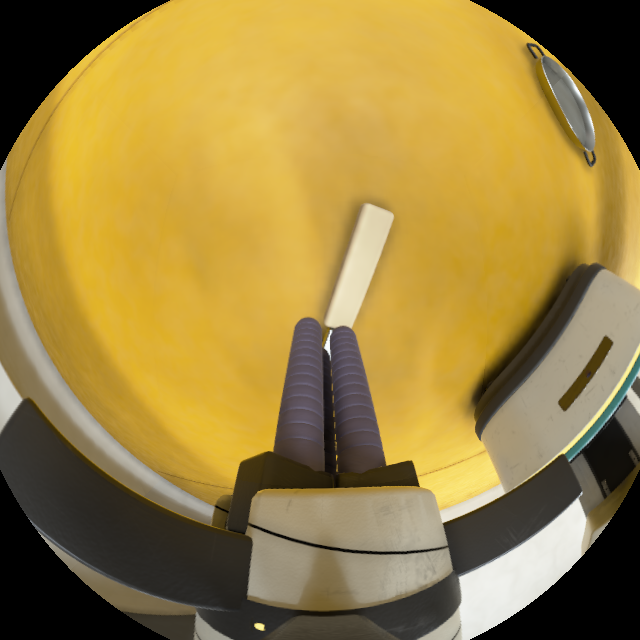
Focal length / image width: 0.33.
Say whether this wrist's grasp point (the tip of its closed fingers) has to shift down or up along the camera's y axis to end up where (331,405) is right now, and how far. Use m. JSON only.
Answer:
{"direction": "down", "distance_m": 0.032}

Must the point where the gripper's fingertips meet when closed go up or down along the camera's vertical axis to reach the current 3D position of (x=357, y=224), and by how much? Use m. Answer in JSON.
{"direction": "up", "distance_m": 0.108}

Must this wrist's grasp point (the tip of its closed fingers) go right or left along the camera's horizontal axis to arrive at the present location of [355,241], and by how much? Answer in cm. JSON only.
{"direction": "right", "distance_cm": 3.5}

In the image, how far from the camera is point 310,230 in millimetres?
223

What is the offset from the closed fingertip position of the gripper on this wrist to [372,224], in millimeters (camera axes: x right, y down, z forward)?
(52, -108, 56)

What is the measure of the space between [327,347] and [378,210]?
0.563 feet

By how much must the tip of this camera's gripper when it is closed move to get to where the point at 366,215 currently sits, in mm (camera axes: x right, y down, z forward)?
(45, -116, 52)

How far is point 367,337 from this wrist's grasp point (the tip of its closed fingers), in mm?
164

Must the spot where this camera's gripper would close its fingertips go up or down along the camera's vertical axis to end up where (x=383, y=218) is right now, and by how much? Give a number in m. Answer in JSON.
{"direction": "up", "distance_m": 0.114}

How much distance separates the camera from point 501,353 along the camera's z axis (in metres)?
0.315

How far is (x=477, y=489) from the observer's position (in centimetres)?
117.8

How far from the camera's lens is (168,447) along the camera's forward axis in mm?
522

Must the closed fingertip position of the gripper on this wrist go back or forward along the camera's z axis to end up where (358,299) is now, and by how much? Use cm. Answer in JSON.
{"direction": "forward", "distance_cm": 9.7}

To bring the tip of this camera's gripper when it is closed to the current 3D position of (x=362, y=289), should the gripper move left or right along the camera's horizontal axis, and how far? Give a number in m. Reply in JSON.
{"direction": "right", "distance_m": 0.045}

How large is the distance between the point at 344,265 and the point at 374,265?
3.3 cm

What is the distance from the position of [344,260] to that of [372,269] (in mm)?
32

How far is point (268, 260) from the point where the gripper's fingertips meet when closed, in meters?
0.142

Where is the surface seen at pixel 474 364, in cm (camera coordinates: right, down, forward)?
(29.3, 8.4, 32.4)

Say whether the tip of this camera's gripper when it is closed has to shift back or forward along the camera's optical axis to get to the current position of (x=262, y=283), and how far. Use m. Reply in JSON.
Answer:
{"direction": "forward", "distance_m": 0.112}

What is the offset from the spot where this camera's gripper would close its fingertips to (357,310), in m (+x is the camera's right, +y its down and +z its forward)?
(0.042, -0.022, 0.104)
